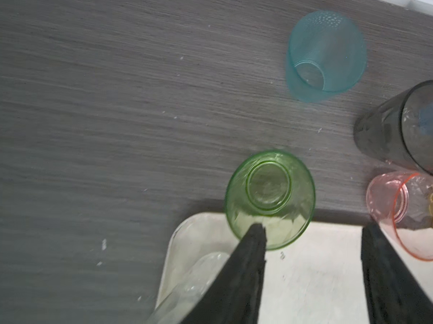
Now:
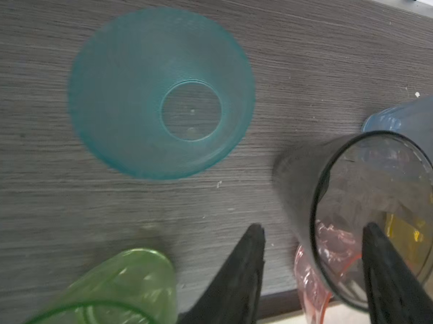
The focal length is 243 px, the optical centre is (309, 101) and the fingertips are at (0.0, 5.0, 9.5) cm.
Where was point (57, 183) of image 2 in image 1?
[235, 112]
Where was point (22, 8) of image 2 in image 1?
[225, 14]
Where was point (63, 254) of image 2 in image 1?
[236, 153]
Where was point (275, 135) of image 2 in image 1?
[357, 104]
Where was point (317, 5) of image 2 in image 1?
[389, 17]
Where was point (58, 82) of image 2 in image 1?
[238, 55]
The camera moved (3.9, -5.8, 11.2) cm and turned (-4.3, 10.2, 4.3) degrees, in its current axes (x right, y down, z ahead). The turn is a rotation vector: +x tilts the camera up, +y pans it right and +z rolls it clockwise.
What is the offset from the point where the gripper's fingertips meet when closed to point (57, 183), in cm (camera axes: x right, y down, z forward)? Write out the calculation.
In image 1: (235, 112)
Lens distortion: small
With the camera's turn undone = (235, 112) rotated by (4.3, -10.2, -4.3) degrees = (185, 101)
Parallax in x = 185 - 57 = 128 px
Pixels from centre = 185 - 309 = -124 px
Depth = (focal length × move right - pixels from centre × move ahead) / parallax = (243 × 3.9 - (-124) × 11.2) / 128 = (947.7 - (-1388.8)) / 128 = 2336.5 / 128 = 18.3 cm
Right of the camera ≈ -19.1 cm
Down from the camera ≈ 5.9 cm
From the fingertips = (right, down, depth) - fingertips = (-19.1, 5.9, 18.3) - (0.0, 5.0, 9.5) = (-19.1, 0.9, 8.8) cm
Between the fingers? no
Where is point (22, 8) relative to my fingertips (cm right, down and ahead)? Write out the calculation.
In image 1: (225, 14)
Lens distortion: small
With the camera's turn undone = (225, 14) rotated by (4.3, -10.2, -4.3) degrees = (161, -7)
Parallax in x = 161 - 22 = 139 px
Pixels from centre = 161 - 309 = -148 px
Depth = (focal length × move right - pixels from centre × move ahead) / parallax = (243 × 3.9 - (-148) × 11.2) / 139 = (947.7 - (-1657.6)) / 139 = 2605.3 / 139 = 18.7 cm
Right of the camera ≈ -22.3 cm
Down from the camera ≈ -6.8 cm
From the fingertips = (right, down, depth) - fingertips = (-22.3, -6.8, 18.7) - (0.0, 5.0, 9.5) = (-22.3, -11.8, 9.2) cm
Between the fingers? no
